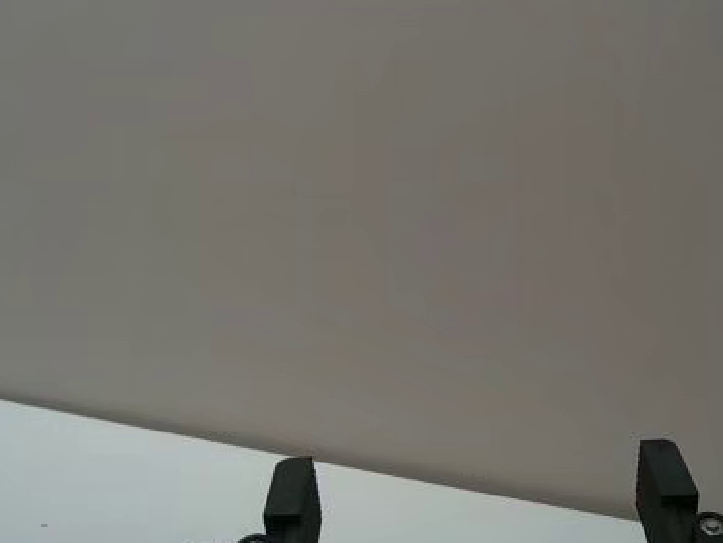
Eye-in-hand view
- Measure the spot at [609, 429] to the spot at [136, 119], straight line. Measure in metres. No need to be exact.
- 0.31 m
- Measure the spot at [330, 214] to the spot at [299, 388], straight line. Measure in metres. No need to be exact.
- 0.11 m
- Measure the spot at [539, 509] to the spot at [609, 171], straight line. Measure in metres. No need to be exact.
- 0.20 m
- From this vantage point, how far off is the spot at [609, 171]? Measure in metres. No need to be exact.
- 0.36 m
- Estimate the camera's range to the spot at [539, 509]. Measure in metres. No need to be exact.
- 0.43 m
